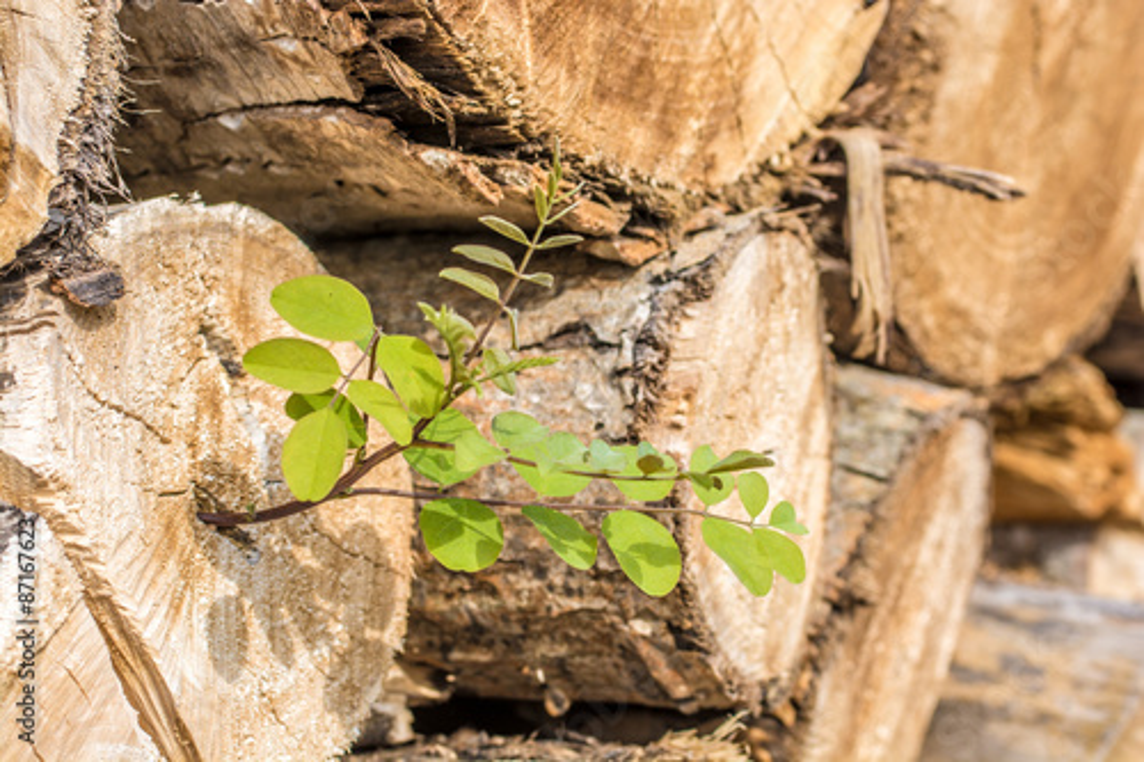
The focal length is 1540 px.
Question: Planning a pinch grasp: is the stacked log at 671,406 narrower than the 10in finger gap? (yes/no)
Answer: Yes

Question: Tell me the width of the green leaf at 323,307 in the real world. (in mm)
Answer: 18mm

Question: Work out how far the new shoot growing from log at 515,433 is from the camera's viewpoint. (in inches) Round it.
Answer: 18in

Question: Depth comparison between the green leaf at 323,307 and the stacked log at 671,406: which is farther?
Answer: The stacked log

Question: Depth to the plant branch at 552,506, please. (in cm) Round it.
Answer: 48cm

